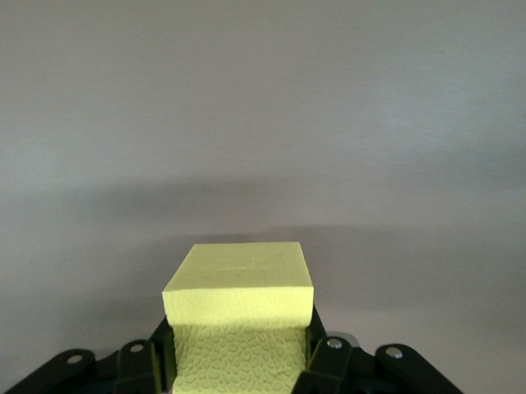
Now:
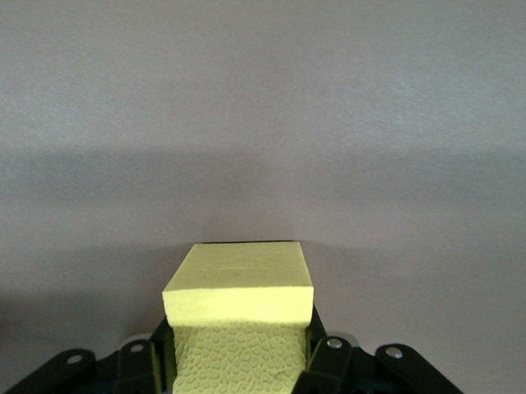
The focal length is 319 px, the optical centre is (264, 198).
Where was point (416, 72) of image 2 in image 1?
[225, 168]
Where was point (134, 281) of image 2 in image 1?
[55, 332]
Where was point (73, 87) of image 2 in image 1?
[1, 204]
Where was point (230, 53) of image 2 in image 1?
[97, 171]
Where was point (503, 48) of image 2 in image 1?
[284, 144]
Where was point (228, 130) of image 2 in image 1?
[103, 222]
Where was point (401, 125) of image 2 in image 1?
[221, 206]
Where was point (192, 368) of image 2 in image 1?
moved
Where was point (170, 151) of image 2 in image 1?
[67, 240]
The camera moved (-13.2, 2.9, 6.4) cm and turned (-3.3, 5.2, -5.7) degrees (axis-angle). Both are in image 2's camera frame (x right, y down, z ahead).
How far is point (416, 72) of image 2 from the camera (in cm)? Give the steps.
Same point in image 1: (225, 168)
Lens distortion: small
With the camera's turn undone = (225, 168) rotated by (3.3, -5.2, 5.7) degrees = (199, 143)
Disparity in x = 199 - 416 = -217 px
Pixels from centre = 199 - 264 = -65 px
Depth = (focal length * move right - pixels from centre * move ahead) / disparity = (319 * (-13.2) - (-65) * 6.4) / (-217) = (-4210.8 - (-416)) / (-217) = -3794.8 / (-217) = 17.5 cm
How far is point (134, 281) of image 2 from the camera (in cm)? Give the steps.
Same point in image 1: (55, 332)
Lens distortion: small
With the camera's turn undone = (55, 332) rotated by (3.3, -5.2, 5.7) degrees = (4, 296)
Disparity in x = 4 - 134 = -130 px
Pixels from centre = 4 - 264 = -260 px
Depth = (focal length * move right - pixels from centre * move ahead) / disparity = (319 * (-13.2) - (-260) * 6.4) / (-130) = (-4210.8 - (-1664)) / (-130) = -2546.8 / (-130) = 19.6 cm
